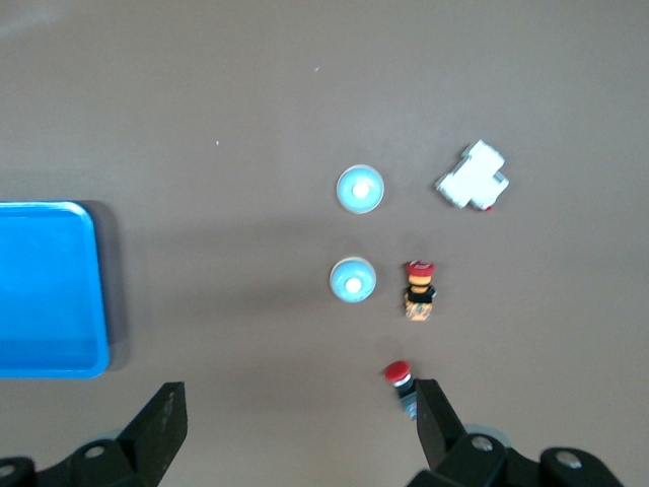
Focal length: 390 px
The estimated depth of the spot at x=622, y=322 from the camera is 546 mm.
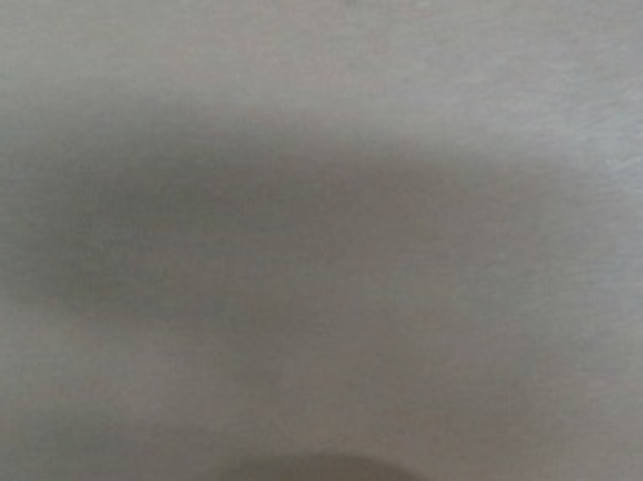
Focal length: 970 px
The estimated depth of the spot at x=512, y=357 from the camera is 175 mm.
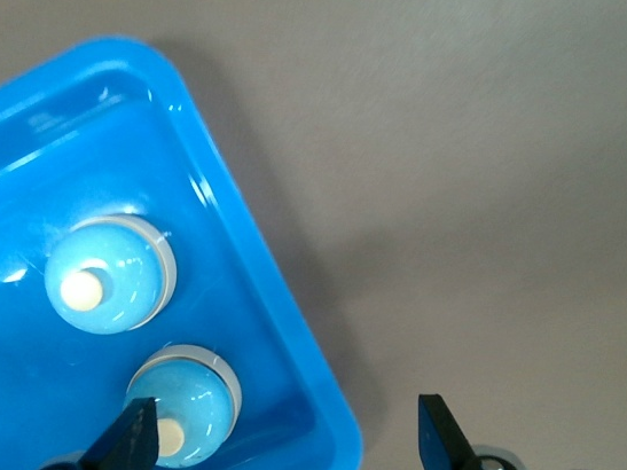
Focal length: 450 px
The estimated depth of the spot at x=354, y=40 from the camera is 229 mm.
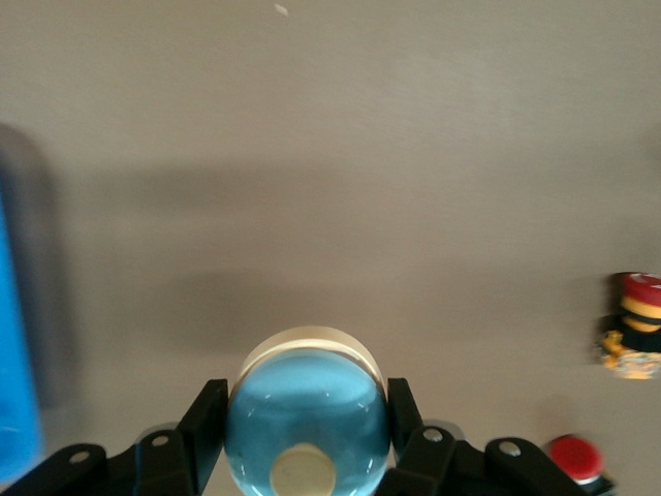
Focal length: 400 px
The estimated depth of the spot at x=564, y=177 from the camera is 286 mm.
